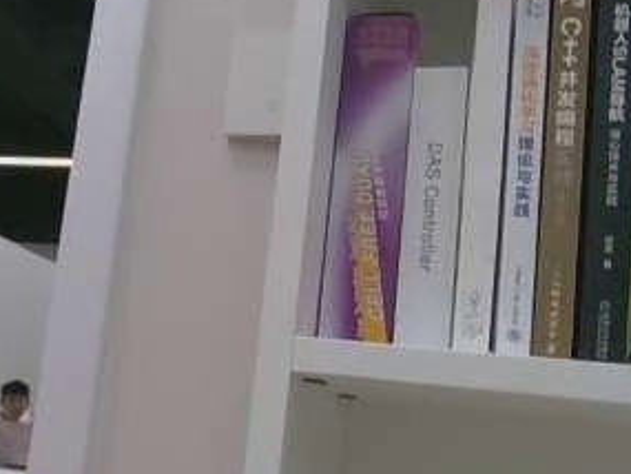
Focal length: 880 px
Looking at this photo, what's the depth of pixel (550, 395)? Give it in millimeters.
410 millimeters

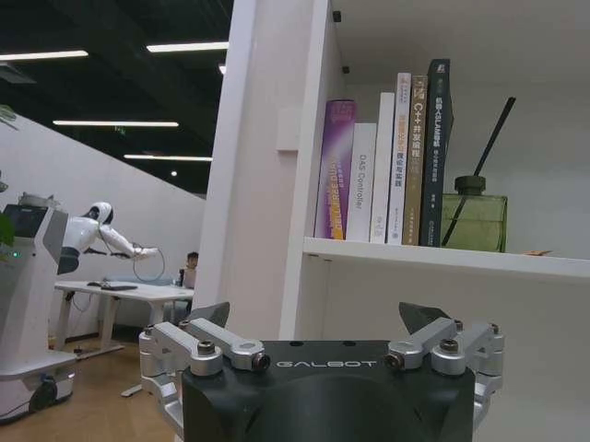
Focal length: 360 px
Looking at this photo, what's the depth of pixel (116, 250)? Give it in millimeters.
2612 millimeters

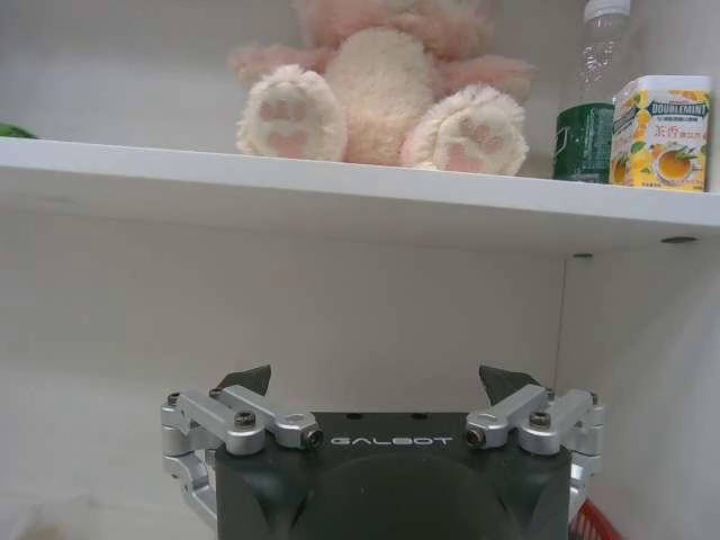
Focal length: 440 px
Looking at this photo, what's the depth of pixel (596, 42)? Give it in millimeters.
342 millimeters

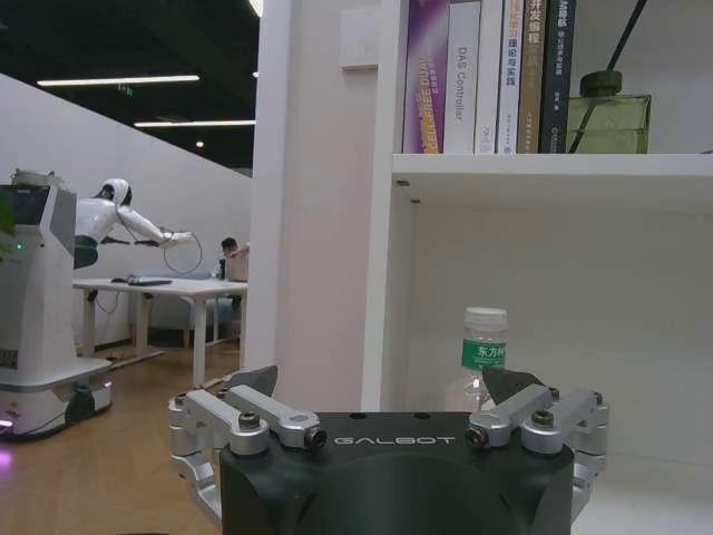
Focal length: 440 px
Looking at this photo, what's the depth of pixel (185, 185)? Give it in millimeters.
4799 millimeters

